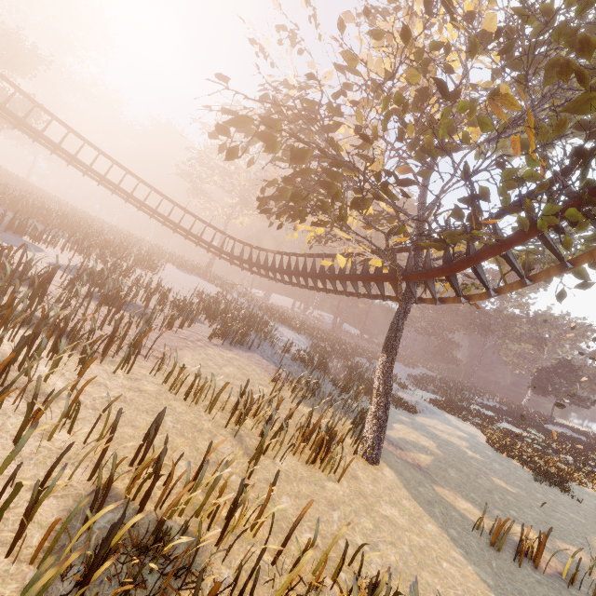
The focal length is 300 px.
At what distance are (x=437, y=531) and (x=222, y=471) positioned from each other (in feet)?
24.6

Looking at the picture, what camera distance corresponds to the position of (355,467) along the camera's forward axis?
10094mm

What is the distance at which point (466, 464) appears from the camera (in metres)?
15.4

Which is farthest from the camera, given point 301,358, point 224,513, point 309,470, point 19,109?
point 19,109

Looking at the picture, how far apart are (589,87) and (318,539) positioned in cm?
991

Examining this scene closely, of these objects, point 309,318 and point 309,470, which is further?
point 309,318

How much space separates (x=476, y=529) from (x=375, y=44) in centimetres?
1617

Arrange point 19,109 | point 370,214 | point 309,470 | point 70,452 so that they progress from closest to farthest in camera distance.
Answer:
point 70,452 → point 309,470 → point 370,214 → point 19,109

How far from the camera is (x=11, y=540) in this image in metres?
3.53

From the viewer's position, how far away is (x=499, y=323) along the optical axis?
54562 millimetres

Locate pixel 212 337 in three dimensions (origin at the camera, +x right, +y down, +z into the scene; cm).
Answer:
(-410, 190, 1434)

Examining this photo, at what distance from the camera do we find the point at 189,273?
3616 cm

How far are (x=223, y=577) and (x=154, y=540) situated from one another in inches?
46.1

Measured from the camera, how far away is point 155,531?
4.12 metres

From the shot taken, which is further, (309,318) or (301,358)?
(309,318)

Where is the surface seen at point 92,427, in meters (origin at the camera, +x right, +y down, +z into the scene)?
(-3.66, 2.31, 5.30)

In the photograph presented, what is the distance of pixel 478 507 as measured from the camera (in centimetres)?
1151

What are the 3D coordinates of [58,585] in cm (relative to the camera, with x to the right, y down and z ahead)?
(-271, 325, 337)

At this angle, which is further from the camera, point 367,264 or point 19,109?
point 19,109

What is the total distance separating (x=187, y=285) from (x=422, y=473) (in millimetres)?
23551

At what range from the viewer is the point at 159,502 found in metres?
4.78

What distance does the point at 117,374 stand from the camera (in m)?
7.88

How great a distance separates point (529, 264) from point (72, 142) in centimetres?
6485
